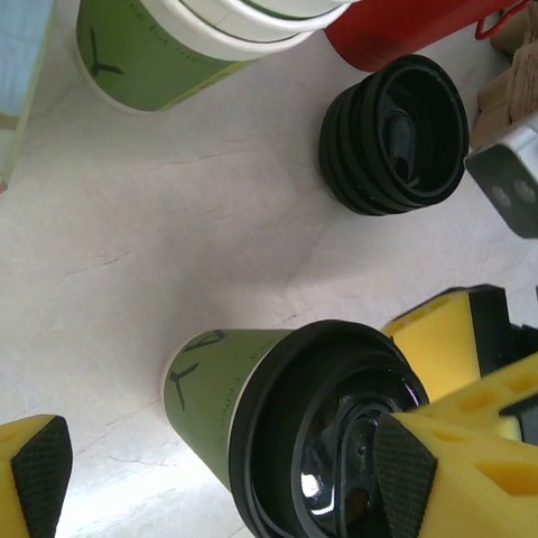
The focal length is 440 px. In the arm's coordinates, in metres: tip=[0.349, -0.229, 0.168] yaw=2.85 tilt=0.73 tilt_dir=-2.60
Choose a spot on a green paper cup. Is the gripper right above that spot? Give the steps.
Green paper cup: at (149, 55)
Going straight down, the gripper lands at: (69, 358)
Offset right in the picture ≈ 0.012 m
Offset up in the picture ≈ 0.121 m
Picture right, in the arm's axes = (cos(yaw), sin(yaw)) = (cos(2.85), sin(2.85)) = (-0.958, 0.287)
Picture up, in the arm's axes = (-sin(yaw), cos(yaw)) = (-0.287, -0.958)
Move = offset right * picture right + offset up * picture up = 0.012 * (-0.958, 0.287) + 0.121 * (-0.287, -0.958) = (-0.046, -0.112) m
Target = tip + move = (0.349, -0.229) + (-0.046, -0.112) = (0.303, -0.341) m
Distance to move = sqrt((-0.046)^2 + (-0.112)^2) = 0.121 m
Lined up (within 0.02 m)? 0.121 >= 0.02, so no
